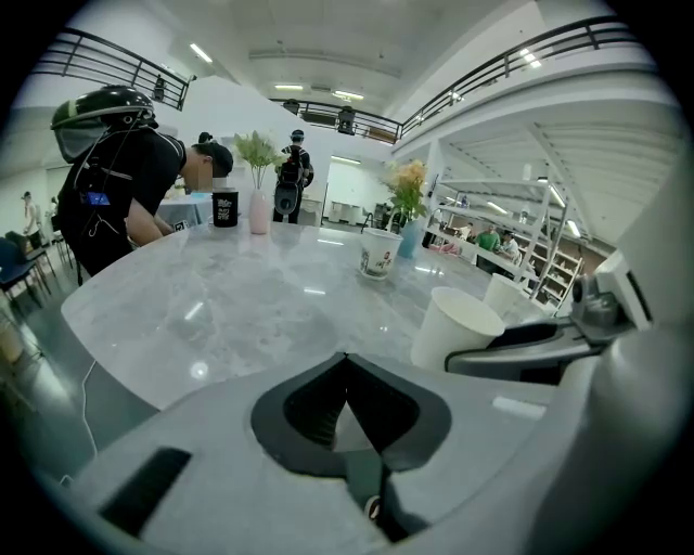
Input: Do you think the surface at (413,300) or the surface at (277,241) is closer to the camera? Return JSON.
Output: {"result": "surface at (413,300)"}
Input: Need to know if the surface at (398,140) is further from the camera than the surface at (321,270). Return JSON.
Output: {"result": true}
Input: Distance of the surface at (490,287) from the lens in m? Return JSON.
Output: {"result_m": 0.281}
